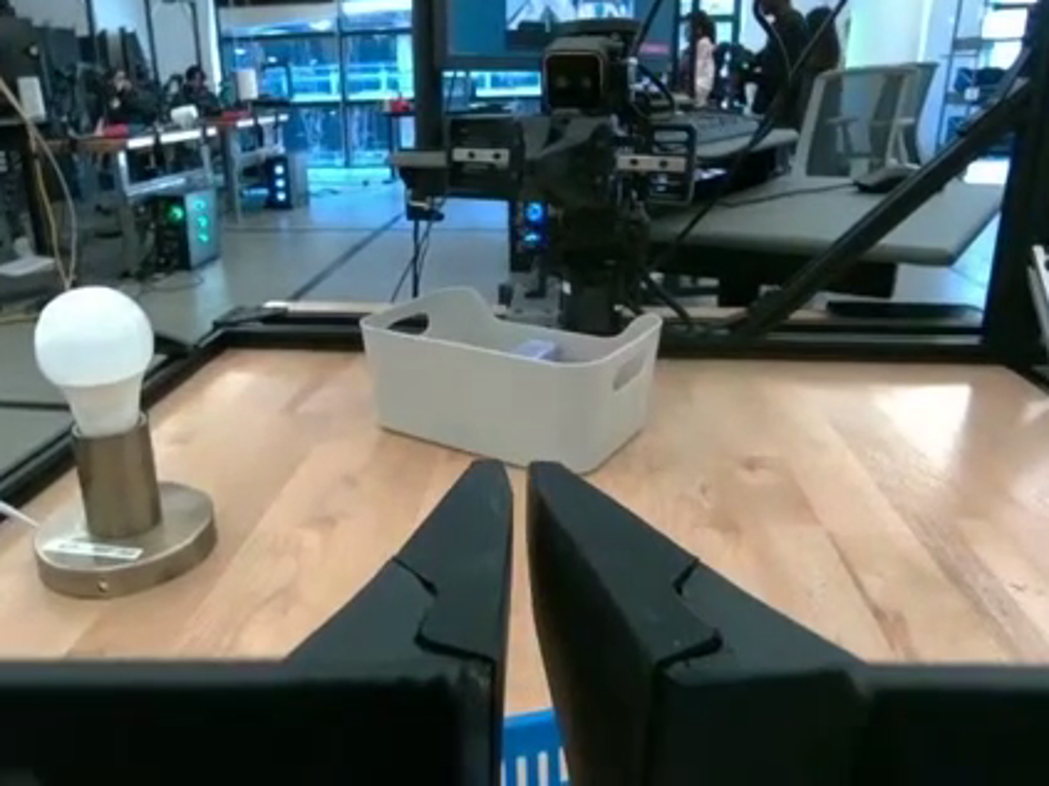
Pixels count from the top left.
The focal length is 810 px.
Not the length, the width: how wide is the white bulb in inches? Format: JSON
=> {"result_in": 2.1}
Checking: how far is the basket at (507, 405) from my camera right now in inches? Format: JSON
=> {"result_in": 21.0}
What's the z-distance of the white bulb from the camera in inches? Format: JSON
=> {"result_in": 16.1}
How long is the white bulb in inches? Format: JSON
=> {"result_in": 3.1}
